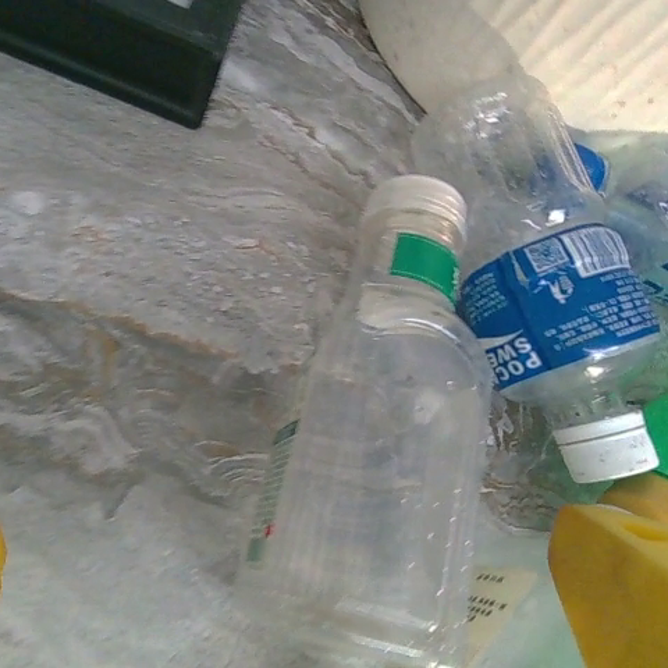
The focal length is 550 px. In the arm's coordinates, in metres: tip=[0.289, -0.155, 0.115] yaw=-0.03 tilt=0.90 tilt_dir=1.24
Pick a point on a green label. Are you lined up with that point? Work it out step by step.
Green label: at (420, 258)
Going straight down, the gripper lands at: (170, 550)
Gap right in the picture ≈ 0.071 m
Gap up in the picture ≈ 0.093 m
Picture right, in the arm's axes = (cos(yaw), sin(yaw)) = (cos(-0.03), sin(-0.03)) = (1.000, -0.030)
Picture up, in the arm's axes = (-sin(yaw), cos(yaw)) = (0.030, 1.000)
Move = gap right · picture right + gap up · picture up = 0.071 · (1.000, -0.030) + 0.093 · (0.030, 1.000) = (0.074, 0.091) m
Goal = tip + move = (0.289, -0.155) + (0.074, 0.091) = (0.363, -0.064) m
Length of the move = √(0.074² + 0.091²) = 0.117 m
Lined up (within 0.02 m)? 0.117 ≥ 0.02, so no
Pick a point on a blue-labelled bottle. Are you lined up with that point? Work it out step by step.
Blue-labelled bottle: at (554, 302)
Going straight down, the gripper lands at: (170, 550)
Gap right in the picture ≈ 0.122 m
Gap up in the picture ≈ 0.081 m
Picture right, in the arm's axes = (cos(yaw), sin(yaw)) = (cos(-0.03), sin(-0.03)) = (1.000, -0.030)
Picture up, in the arm's axes = (-sin(yaw), cos(yaw)) = (0.030, 1.000)
Move = gap right · picture right + gap up · picture up = 0.122 · (1.000, -0.030) + 0.081 · (0.030, 1.000) = (0.124, 0.077) m
Goal = tip + move = (0.289, -0.155) + (0.124, 0.077) = (0.413, -0.078) m
Length of the move = √(0.124² + 0.077²) = 0.146 m
Lined up (within 0.02 m)? 0.146 ≥ 0.02, so no
